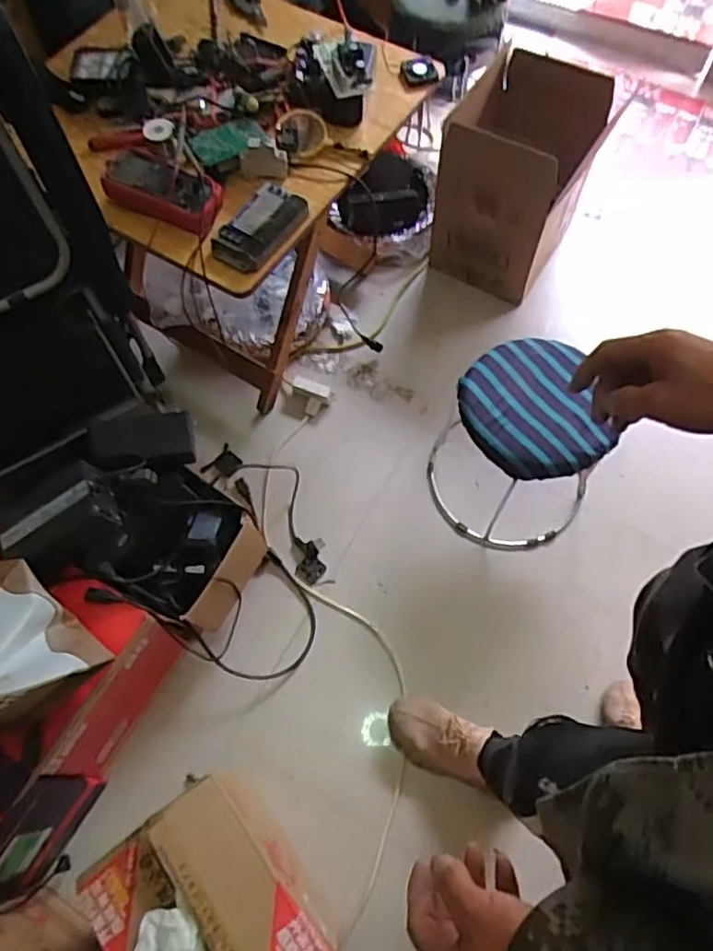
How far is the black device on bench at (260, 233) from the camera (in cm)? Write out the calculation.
Edge pixels: (224, 263), (294, 194)
Physical size: about 15.7 cm
Size in pixels = sqrt((294 - 224)^2 + (263 - 194)^2) = 98 px
Focal length: about 660 px
Depth = focal length * physical size / size in pixels = 660 * 15.7 / 98 = 105.7 cm
